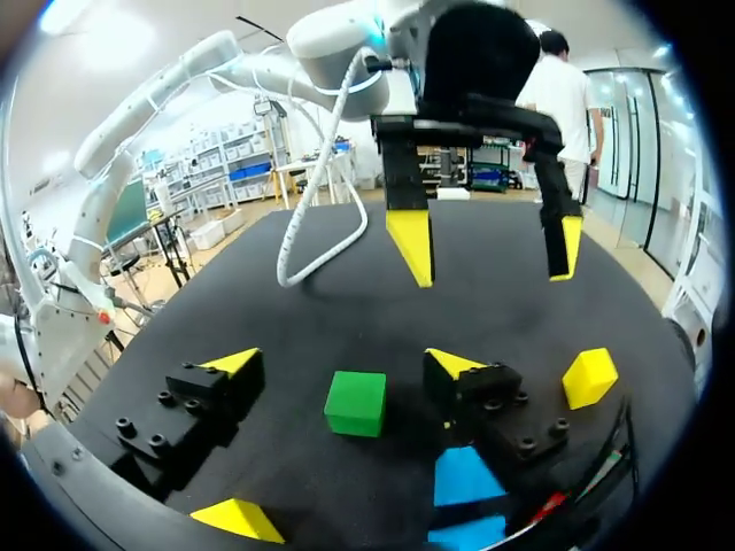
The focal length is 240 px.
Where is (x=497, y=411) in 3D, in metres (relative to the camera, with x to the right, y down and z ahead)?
(0.041, 0.041, 0.050)

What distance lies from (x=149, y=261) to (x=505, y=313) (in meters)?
3.98

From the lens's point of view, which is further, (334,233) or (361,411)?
(334,233)

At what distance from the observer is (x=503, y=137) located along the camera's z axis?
0.12 metres

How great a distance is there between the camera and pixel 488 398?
0.06m

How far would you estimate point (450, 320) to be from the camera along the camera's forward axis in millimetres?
192

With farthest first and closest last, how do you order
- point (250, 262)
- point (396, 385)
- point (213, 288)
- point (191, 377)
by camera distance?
point (250, 262) > point (213, 288) > point (396, 385) > point (191, 377)

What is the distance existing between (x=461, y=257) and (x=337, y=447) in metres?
0.24

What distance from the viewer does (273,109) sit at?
3.42m

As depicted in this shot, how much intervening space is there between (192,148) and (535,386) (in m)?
5.75

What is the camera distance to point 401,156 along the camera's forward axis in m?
0.12

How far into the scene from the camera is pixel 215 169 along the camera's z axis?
4075mm

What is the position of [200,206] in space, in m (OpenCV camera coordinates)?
(-3.087, -1.242, 4.155)

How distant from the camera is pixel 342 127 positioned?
3542mm

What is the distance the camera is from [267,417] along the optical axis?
0.436 ft

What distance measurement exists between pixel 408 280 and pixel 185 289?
0.989ft
